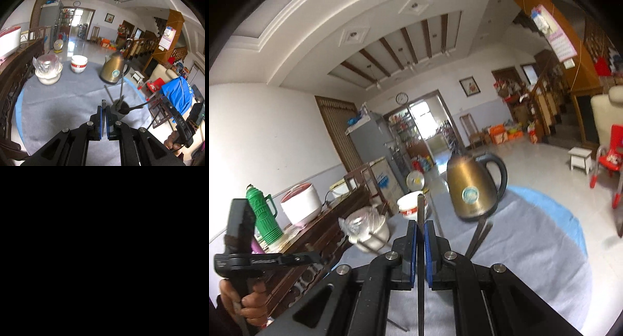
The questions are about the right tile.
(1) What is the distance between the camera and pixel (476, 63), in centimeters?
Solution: 356
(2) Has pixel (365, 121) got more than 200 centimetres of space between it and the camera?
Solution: Yep.
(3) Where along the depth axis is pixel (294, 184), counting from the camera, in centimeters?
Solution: 144
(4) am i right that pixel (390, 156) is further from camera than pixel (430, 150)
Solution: Nope.
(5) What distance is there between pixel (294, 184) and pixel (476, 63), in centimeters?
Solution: 529
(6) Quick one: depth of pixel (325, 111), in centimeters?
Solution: 245
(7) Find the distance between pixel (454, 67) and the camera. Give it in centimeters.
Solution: 373
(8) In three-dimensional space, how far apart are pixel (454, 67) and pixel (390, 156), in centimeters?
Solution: 339
